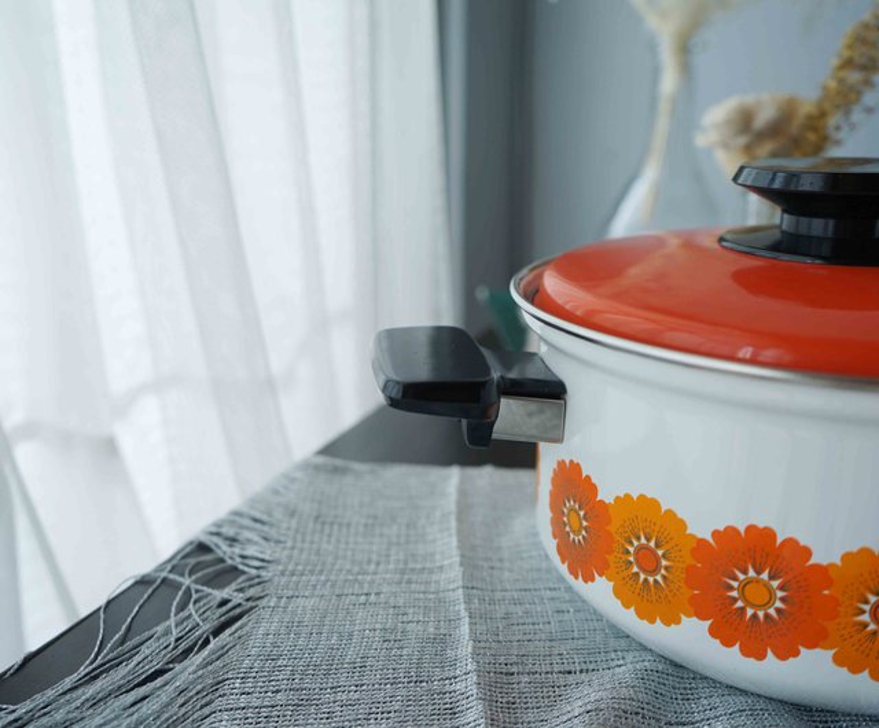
the depth at the black side handle? I need it in millimeters. Just the number. 401
